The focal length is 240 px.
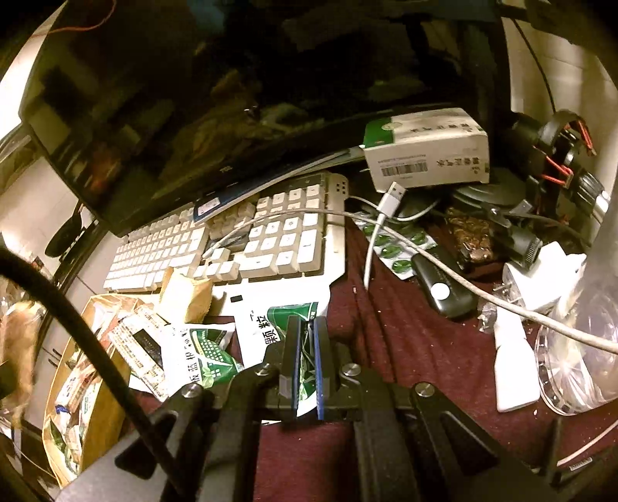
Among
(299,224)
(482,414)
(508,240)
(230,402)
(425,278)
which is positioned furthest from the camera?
(299,224)

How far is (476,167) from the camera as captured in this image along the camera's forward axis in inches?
5.70

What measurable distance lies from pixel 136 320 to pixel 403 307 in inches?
8.94

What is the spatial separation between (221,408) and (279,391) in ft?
0.069

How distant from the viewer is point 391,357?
13.7 cm

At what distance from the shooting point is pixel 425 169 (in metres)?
0.166

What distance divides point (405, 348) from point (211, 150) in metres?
0.287

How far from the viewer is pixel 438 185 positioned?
0.569 ft

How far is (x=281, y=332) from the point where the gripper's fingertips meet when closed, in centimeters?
1.7

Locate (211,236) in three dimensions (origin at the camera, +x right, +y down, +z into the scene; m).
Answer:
(-0.114, -0.028, 0.268)

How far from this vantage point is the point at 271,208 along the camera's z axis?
255mm

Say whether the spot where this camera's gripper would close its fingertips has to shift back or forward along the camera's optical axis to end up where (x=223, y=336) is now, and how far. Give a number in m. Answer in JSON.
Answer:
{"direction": "forward", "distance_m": 0.057}

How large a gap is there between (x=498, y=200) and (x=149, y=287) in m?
0.396

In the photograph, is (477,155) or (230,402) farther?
(477,155)

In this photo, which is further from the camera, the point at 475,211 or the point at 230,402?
the point at 475,211

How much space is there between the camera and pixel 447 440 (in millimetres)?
42

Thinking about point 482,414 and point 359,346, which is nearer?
point 482,414

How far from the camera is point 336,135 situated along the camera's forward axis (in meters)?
0.229

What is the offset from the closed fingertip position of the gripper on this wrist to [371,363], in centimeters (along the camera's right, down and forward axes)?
(4.1, 3.0, 1.0)

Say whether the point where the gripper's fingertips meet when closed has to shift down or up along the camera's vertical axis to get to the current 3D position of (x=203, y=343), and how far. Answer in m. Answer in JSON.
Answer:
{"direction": "down", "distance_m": 0.027}

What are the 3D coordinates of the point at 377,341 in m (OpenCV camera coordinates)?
(0.047, 0.054, 0.147)

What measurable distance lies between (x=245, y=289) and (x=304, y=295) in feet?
0.210

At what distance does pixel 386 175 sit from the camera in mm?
183

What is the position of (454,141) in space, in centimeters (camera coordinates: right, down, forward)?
(11.3, -9.1, 13.9)

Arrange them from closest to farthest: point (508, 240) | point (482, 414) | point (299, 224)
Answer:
1. point (482, 414)
2. point (508, 240)
3. point (299, 224)

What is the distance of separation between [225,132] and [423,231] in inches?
9.22

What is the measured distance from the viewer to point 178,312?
0.208m
